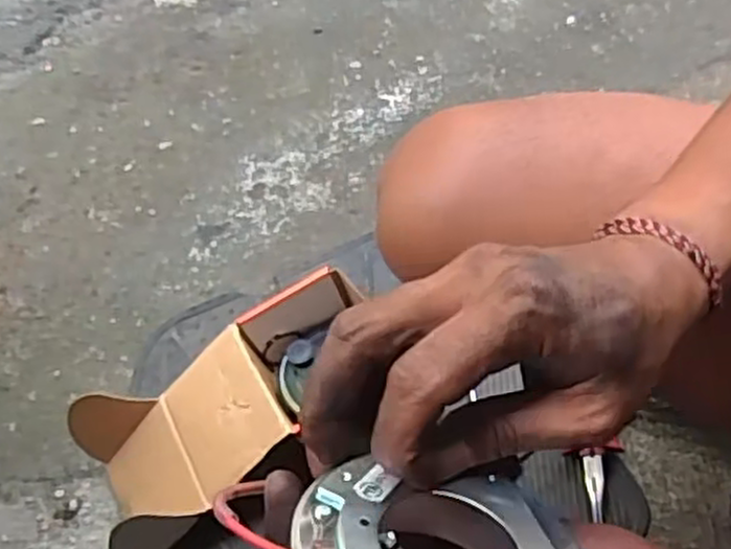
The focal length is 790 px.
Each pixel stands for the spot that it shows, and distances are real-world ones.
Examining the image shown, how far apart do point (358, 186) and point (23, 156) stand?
46.1 centimetres

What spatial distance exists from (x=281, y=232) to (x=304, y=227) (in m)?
0.03

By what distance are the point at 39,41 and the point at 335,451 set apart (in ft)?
3.77

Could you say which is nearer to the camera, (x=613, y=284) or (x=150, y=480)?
(x=613, y=284)

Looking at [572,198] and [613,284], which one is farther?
[572,198]

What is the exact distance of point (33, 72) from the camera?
46.79 inches

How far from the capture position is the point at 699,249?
0.967 feet

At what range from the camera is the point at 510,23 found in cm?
108.4

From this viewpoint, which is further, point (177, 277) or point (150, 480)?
point (177, 277)

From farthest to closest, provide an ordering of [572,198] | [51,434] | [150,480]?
1. [51,434]
2. [150,480]
3. [572,198]

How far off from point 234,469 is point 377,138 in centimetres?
48.0

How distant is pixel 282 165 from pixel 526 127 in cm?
64.9

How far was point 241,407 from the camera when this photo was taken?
2.416 ft

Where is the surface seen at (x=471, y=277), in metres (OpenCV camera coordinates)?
(0.036, 0.001, 0.260)

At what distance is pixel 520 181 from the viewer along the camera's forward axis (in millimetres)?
396

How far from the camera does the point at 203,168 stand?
1.04 meters

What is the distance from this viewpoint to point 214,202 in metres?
1.01

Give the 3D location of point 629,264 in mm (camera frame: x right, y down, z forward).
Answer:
(97, -4, 282)

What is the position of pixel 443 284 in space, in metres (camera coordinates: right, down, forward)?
(0.026, 0.004, 0.259)

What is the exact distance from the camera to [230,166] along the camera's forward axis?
103.8cm

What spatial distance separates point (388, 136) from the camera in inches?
40.18

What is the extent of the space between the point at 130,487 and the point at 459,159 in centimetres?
55.1

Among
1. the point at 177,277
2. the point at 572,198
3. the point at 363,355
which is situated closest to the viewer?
the point at 363,355
